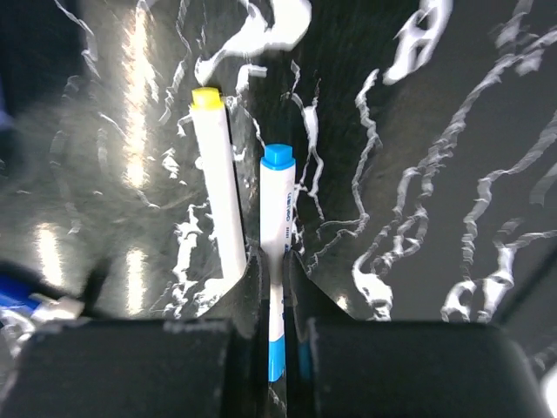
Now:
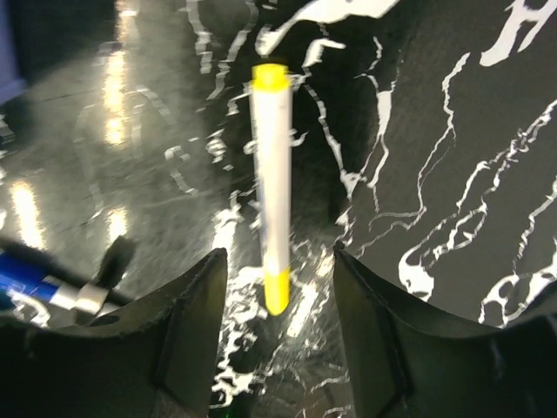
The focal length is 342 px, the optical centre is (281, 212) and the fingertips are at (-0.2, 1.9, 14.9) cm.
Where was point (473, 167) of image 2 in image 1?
[402, 174]
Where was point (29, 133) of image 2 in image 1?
[15, 160]
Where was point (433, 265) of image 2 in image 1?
[388, 272]
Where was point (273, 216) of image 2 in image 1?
[225, 227]
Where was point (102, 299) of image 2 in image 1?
[77, 310]
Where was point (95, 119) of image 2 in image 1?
[67, 144]
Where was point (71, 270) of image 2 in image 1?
[55, 286]
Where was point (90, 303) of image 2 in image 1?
[65, 313]
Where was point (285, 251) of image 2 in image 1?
[241, 260]
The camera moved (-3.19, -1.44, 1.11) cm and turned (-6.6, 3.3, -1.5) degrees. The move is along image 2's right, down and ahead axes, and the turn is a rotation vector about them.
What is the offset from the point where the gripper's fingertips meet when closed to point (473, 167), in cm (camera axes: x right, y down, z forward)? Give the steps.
Same point in image 1: (402, 174)
Lens distortion: small
Corrected for the turn = (402, 174) rotated by (6.6, -3.3, 1.5) degrees = (384, 137)
Parallax in x = 384 - 473 = -89 px
Pixels from centre = 384 - 281 = 103 px
Depth = (focal length * move right - pixels from centre * move ahead) / parallax = (342 * (-3.19) - 103 * 1.11) / (-89) = (-1090.98 - 114.33) / (-89) = -1205.31 / (-89) = 13.5 cm
Right of the camera = (x - centre x) * depth / focal length = (473 - 281) * 13.5 / 342 = 7.6 cm
Down from the camera = (y - centre y) * depth / focal length = (167 - 212) * 13.5 / 342 = -1.8 cm
From the fingertips = (right, down, depth) - fingertips = (7.6, -1.8, 13.5) - (-0.2, 1.9, 14.9) = (7.8, -3.7, -1.4) cm
If I closed now, would that point be between the fingertips? no
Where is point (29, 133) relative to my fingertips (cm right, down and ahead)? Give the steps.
Same point in image 1: (15, 160)
Lens distortion: small
Corrected for the turn = (15, 160) rotated by (6.6, -3.3, 1.5) degrees = (-24, 107)
Parallax in x = -24 - 29 = -53 px
Pixels from centre = -24 - 281 = -305 px
Depth = (focal length * move right - pixels from centre * move ahead) / parallax = (342 * (-3.19) - (-305) * 1.11) / (-53) = (-1090.98 - (-338.55)) / (-53) = -752.43 / (-53) = 14.2 cm
Right of the camera: about -10.7 cm
Down from the camera: about -3.3 cm
From the fingertips = (right, down, depth) - fingertips = (-10.7, -3.3, 14.2) - (-0.2, 1.9, 14.9) = (-10.5, -5.2, -0.7) cm
If I closed now, would that point be between the fingertips? no
